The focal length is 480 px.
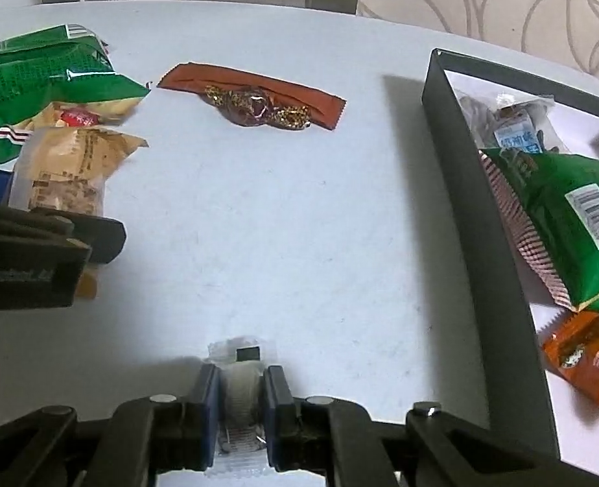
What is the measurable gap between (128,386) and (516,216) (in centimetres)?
18.3

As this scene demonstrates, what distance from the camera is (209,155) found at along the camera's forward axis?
0.26m

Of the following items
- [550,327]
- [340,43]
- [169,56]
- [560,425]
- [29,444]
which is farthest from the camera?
[340,43]

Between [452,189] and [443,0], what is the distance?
397 millimetres

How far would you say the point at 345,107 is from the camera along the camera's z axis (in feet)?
1.04

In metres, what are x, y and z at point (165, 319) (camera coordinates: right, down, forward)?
(-0.054, 0.030, 0.188)

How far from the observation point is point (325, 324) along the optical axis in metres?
0.20

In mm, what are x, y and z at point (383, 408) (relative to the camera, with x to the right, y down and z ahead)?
(33, 63, 176)

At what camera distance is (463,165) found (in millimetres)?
243

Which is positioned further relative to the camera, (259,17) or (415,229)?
(259,17)

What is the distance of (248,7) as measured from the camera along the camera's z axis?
0.43 metres

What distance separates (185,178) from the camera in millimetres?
248

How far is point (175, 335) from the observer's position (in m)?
0.18

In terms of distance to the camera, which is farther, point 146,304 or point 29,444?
point 146,304

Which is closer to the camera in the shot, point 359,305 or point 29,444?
point 29,444

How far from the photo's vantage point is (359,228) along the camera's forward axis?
24.0cm

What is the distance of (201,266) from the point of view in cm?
21.0

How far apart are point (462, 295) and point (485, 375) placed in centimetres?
4.3

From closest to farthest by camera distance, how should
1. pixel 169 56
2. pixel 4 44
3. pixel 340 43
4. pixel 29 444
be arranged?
pixel 29 444
pixel 4 44
pixel 169 56
pixel 340 43

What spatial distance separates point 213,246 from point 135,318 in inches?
2.02

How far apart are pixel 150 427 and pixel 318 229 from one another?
16.5cm

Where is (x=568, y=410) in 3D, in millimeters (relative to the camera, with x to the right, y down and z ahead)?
(118, 69, 175)

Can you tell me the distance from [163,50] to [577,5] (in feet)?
1.70
